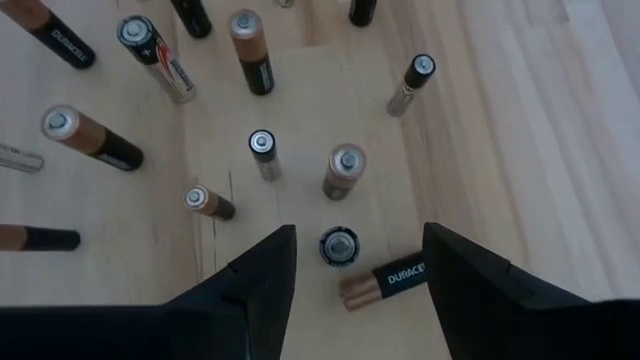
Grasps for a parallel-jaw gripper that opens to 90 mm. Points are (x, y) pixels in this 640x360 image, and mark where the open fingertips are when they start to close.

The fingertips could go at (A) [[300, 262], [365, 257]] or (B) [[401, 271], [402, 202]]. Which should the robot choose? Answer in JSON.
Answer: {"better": "A", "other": "misses"}

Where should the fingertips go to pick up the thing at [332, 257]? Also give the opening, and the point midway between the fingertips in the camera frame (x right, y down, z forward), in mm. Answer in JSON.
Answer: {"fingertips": [[333, 283], [337, 213]], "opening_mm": 30, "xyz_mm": [6, 28, 139]}

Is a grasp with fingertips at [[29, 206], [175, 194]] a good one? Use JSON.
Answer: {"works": false, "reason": "slips"}

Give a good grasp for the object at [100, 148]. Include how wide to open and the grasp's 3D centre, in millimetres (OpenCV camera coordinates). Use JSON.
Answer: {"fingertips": [[84, 184], [132, 115]], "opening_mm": 36, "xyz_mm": [-95, -15, 144]}

